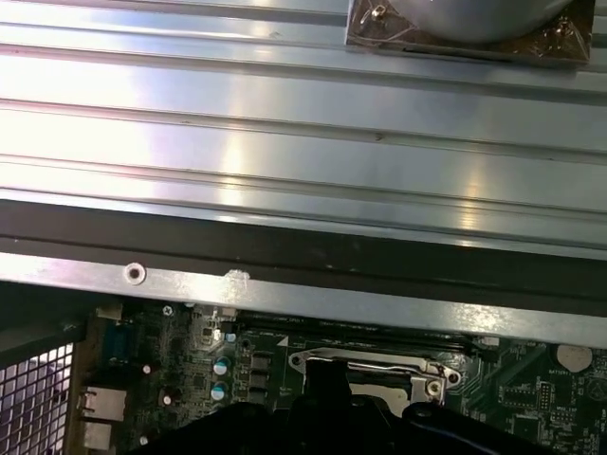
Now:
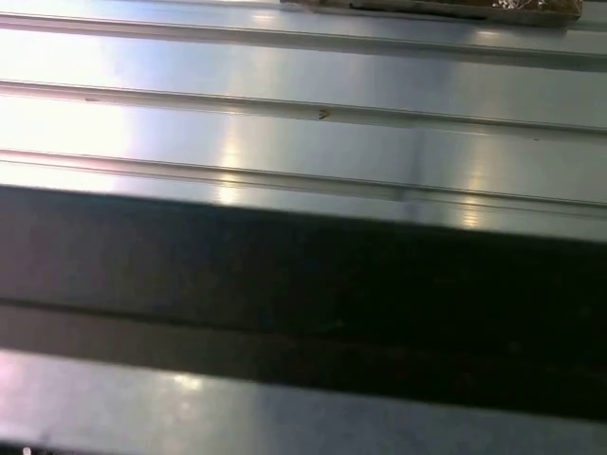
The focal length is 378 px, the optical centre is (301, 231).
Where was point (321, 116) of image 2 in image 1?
[377, 138]
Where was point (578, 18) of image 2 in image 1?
[586, 64]
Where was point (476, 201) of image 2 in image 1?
[503, 208]
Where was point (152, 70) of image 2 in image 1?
[242, 100]
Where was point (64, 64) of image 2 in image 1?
[170, 95]
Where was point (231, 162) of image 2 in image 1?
[310, 176]
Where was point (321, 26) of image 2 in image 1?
[381, 65]
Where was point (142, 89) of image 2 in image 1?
[235, 116]
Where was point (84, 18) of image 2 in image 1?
[186, 56]
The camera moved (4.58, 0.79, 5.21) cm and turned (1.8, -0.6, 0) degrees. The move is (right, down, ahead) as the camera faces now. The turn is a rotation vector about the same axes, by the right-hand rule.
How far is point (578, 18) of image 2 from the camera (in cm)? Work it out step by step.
In image 1: (586, 64)
Lens distortion: small
Without the rotation = (586, 64) rotated by (-1.8, 0.6, 0) degrees = (588, 77)
Disparity in y = 77 - 18 = 59 px
Pixels from centre = 77 - 231 = -154 px
Depth = (focal length * move down - pixels from centre * move ahead) / disparity = (378 * 0.79 - (-154) * 5.21) / 59 = (298.62 - (-802.34)) / 59 = 1100.96 / 59 = 18.7 cm
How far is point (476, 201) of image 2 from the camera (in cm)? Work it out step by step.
In image 1: (503, 208)
Lens distortion: small
Without the rotation = (503, 208) rotated by (-1.8, 0.6, 0) degrees = (508, 220)
Disparity in x = 508 - 476 = 32 px
Pixels from centre = 508 - 301 = 207 px
Depth = (focal length * move right - pixels from centre * move ahead) / disparity = (378 * 4.58 - 207 * 5.21) / 32 = (1731.24 - 1078.47) / 32 = 652.77 / 32 = 20.4 cm
